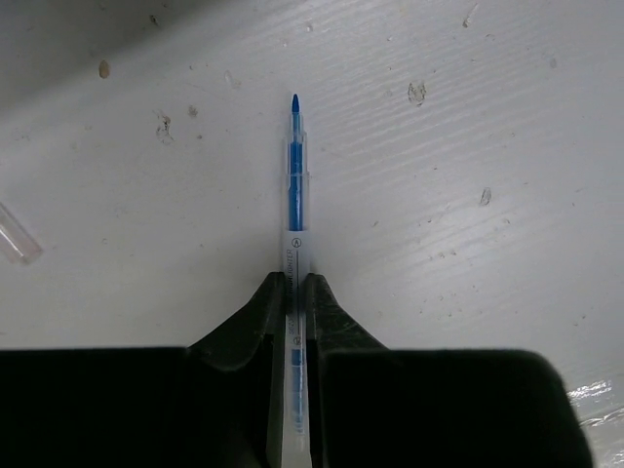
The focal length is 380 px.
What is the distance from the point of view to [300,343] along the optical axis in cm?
15.4

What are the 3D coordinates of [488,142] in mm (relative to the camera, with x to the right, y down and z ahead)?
(62, -35, 136)

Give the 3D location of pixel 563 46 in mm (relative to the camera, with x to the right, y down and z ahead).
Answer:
(83, -65, 127)

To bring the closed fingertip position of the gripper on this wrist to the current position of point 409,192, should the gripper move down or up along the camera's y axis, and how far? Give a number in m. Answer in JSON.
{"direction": "up", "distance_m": 0.034}

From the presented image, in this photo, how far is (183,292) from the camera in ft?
0.502

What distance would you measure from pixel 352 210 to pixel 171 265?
0.074 metres

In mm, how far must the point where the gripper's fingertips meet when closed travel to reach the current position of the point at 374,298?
31

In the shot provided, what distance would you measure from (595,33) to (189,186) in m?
0.149

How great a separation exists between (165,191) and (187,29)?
2.21 inches

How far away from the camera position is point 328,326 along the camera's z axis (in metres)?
0.091

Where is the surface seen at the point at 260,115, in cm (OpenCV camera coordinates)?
(-1.9, -4.4, 13.4)

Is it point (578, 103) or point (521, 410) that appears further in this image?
point (578, 103)

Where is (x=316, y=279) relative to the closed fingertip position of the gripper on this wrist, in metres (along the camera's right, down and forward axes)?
(0.006, -0.002, -0.015)

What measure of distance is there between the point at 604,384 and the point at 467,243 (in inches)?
3.63

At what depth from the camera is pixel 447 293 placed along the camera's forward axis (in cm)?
15.2

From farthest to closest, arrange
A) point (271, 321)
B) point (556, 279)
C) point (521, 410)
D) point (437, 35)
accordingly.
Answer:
point (556, 279) → point (437, 35) → point (271, 321) → point (521, 410)

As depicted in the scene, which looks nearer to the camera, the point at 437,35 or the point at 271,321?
the point at 271,321

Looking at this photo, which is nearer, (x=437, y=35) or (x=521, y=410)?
(x=521, y=410)

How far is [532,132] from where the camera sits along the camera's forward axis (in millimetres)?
135

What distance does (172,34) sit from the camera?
0.416ft

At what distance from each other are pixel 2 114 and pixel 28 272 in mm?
60

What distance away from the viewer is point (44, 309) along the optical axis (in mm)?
156

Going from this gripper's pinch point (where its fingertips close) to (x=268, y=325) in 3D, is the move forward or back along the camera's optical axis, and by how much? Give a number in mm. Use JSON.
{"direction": "back", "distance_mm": 57}

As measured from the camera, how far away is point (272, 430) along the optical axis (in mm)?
79

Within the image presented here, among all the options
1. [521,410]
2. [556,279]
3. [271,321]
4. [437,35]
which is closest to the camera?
[521,410]

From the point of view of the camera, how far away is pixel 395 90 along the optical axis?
0.430 feet

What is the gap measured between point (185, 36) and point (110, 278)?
0.095m
